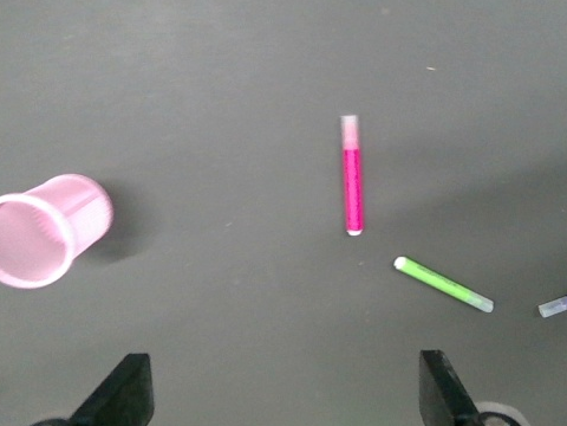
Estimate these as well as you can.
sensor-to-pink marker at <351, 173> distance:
489 mm.
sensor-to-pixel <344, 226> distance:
518 mm.
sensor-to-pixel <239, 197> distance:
513 mm.
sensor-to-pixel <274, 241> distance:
527 mm.
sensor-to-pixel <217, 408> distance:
600 mm.
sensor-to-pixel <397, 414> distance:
592 mm.
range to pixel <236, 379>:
585 mm.
